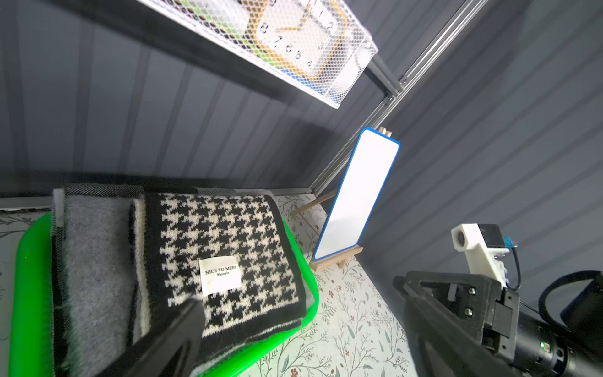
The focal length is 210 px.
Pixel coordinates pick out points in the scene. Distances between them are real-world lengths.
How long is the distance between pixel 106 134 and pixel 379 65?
1.861 feet

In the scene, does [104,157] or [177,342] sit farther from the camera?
[104,157]

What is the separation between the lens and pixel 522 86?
51.3 centimetres

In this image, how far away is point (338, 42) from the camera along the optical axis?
33.3cm

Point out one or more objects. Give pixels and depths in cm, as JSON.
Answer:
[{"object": "houndstooth scarf", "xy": [225, 228], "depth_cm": 29.4}]

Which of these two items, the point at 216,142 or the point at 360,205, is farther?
the point at 360,205

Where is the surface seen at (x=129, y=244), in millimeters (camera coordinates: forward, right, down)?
(252, -204, 63)

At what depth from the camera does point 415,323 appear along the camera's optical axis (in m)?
0.086

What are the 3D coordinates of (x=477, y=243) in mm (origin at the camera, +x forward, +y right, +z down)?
(259, 216, 65)

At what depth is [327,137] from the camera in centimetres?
69.4

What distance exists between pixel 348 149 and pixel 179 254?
66.1 centimetres

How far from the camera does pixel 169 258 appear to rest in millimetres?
239

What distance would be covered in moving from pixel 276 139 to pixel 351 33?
306mm

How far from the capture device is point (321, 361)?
0.429 metres

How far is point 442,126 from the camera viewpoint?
0.619 m

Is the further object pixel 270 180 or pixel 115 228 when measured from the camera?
pixel 270 180

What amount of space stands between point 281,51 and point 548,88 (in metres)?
0.626

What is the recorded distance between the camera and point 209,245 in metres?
0.275
